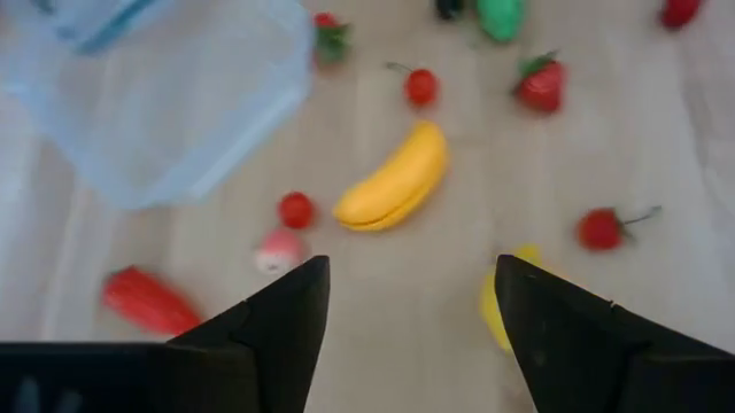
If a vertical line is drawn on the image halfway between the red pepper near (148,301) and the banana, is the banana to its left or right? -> right
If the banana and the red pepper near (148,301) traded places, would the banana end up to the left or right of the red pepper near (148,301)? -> left
